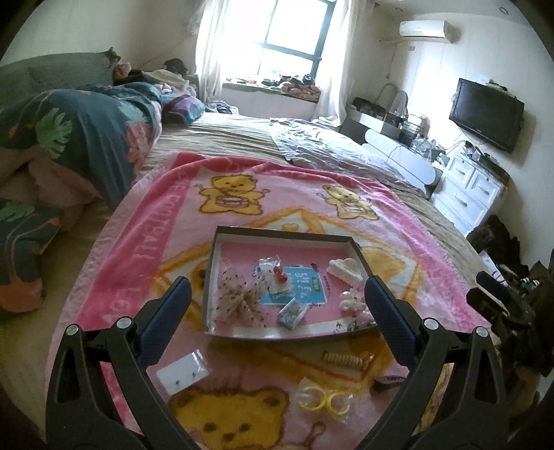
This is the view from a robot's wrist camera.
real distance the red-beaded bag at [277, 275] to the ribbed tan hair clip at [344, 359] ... 0.182 meters
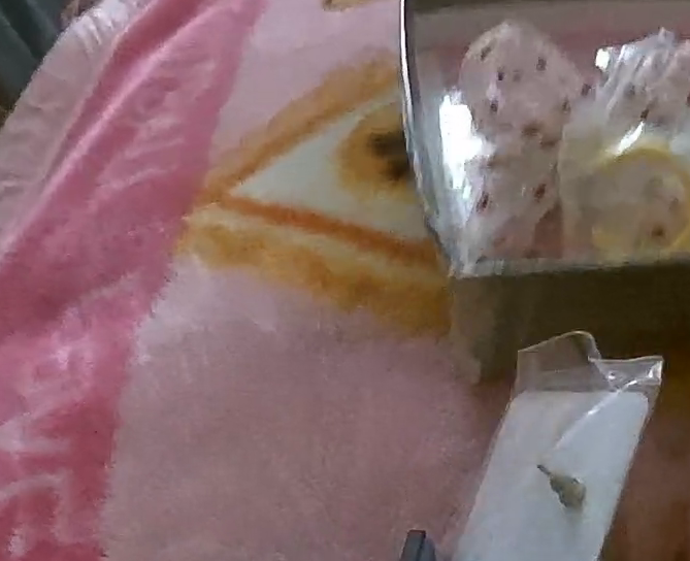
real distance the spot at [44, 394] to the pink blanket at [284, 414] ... 0.103 meters
